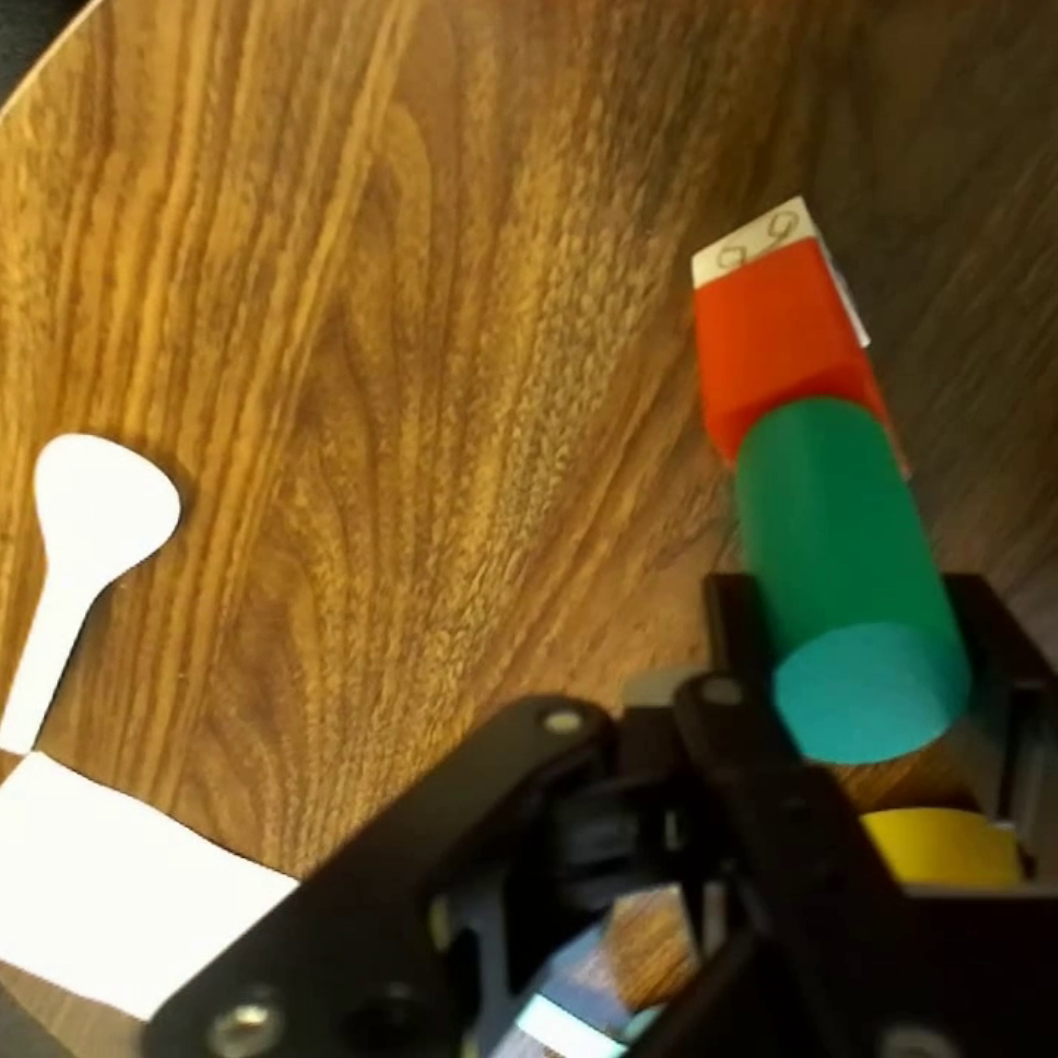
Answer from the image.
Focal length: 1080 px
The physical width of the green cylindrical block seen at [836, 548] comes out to 2.5 centimetres.
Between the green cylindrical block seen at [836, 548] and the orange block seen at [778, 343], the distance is 6.2 centimetres.
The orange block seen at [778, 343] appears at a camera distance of 19.9 centimetres.
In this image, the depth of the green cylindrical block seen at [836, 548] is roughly 15.0 centimetres.
